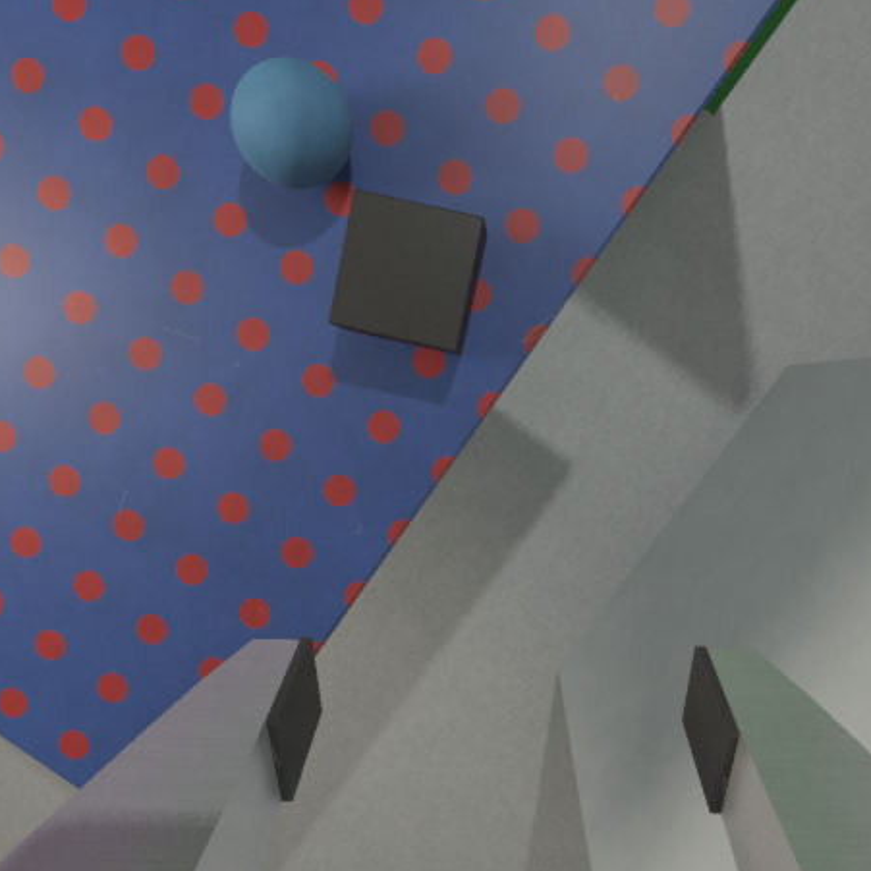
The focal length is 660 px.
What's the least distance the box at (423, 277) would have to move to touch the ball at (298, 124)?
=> Around 17 mm
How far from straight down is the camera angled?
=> Around 8 degrees
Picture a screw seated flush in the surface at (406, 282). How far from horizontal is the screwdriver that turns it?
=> Around 90 degrees
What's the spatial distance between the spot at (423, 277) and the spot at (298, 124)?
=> Around 85 mm
